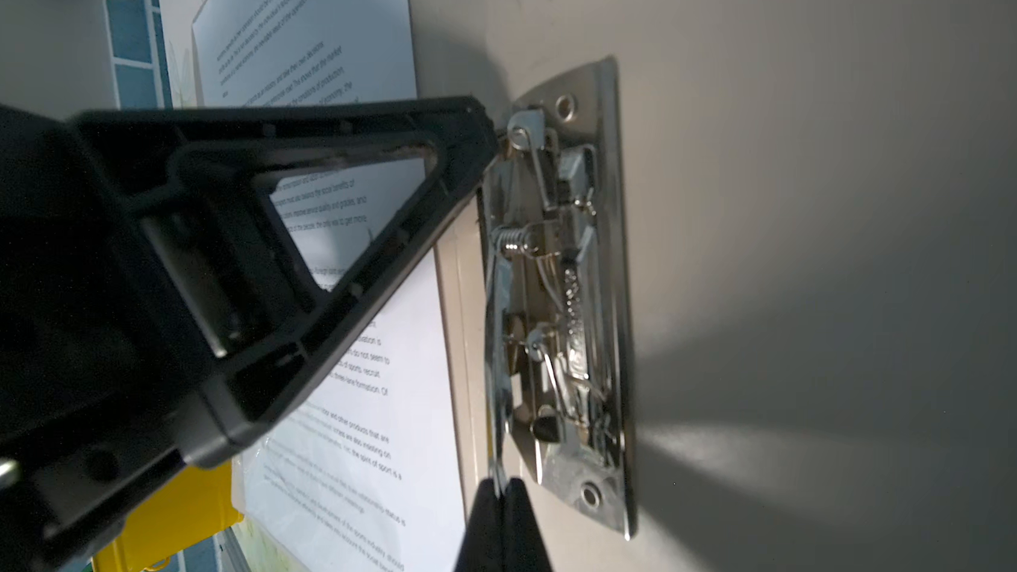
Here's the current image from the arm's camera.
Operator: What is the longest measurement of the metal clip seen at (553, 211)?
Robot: 0.098 metres
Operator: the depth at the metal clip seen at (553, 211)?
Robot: 0.095 metres
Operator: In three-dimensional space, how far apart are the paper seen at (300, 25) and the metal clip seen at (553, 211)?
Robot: 0.163 metres
